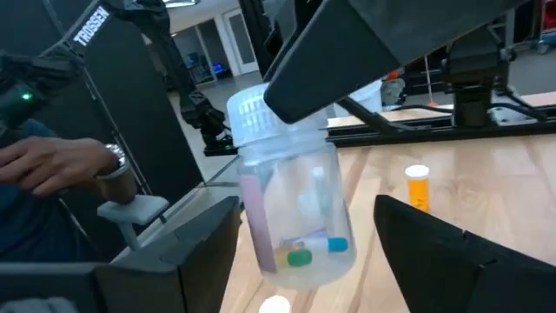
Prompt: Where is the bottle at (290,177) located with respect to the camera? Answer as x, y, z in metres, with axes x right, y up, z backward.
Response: 0.003, -0.006, -0.081

